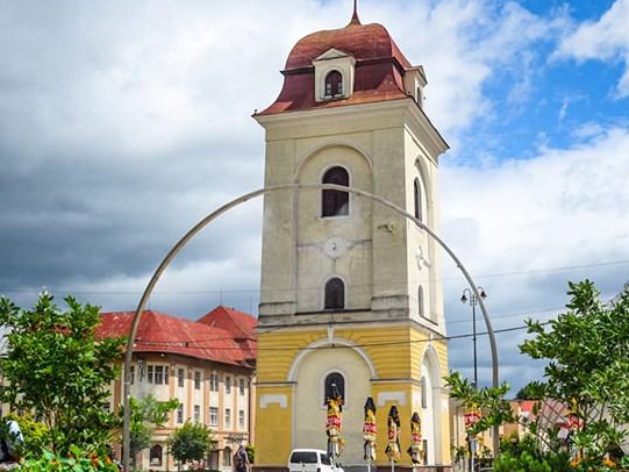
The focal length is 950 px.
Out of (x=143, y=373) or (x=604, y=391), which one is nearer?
(x=604, y=391)

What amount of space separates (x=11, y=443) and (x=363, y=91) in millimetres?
44210

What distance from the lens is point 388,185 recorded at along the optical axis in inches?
1999

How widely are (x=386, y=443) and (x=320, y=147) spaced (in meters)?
16.7

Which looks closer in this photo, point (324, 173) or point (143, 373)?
point (324, 173)

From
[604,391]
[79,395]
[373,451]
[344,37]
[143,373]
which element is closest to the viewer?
[604,391]

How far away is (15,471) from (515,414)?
535cm

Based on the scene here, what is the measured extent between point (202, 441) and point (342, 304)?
26.3 metres

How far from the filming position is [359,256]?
51.1 meters

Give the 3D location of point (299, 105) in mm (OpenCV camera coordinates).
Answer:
(-836, -7385, 54161)

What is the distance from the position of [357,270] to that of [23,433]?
132 ft

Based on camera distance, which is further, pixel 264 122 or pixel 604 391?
pixel 264 122

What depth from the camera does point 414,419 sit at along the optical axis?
48.4 meters

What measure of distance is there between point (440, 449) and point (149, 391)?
99.2 feet

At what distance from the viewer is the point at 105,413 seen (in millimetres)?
11147

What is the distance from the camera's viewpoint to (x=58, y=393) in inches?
432

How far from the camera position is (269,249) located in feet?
172

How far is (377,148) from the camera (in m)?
51.7

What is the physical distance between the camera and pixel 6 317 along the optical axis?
37.2ft

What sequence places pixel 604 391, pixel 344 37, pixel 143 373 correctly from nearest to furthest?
pixel 604 391, pixel 344 37, pixel 143 373

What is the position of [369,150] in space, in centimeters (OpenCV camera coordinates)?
(300, -466, 5201)

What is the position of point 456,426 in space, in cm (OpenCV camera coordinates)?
(909, 1218, 5993)

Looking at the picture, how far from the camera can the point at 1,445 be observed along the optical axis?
10872mm
